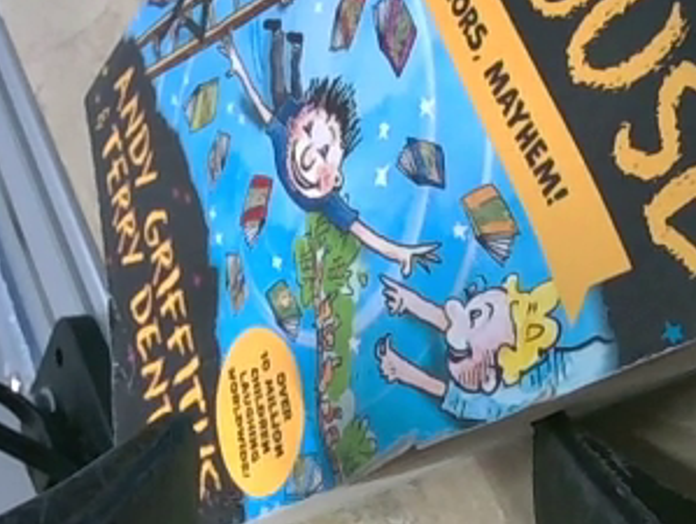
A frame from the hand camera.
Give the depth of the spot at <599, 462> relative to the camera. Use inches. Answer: about 4.3 in
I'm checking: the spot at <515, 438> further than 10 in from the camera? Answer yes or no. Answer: no
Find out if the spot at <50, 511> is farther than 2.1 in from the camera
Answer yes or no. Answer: yes
